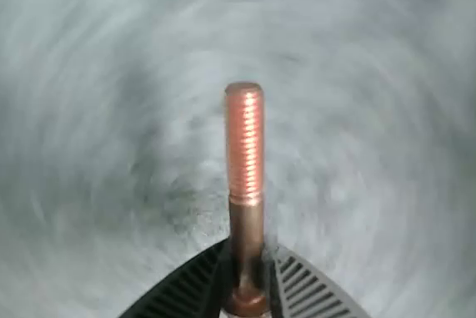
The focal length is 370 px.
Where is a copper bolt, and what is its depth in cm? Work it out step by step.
Pixel: (247, 306)
Edges: (230, 204), (263, 204)
Span in pixels = 263 - 230 = 33 px
Real span: about 1.0 cm
Distance = focal length * real span / span in pixels = 370 * 1.0 / 33 = 11.2 cm
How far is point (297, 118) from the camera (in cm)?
15.2
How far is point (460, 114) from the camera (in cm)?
14.9
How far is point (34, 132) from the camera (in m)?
0.16
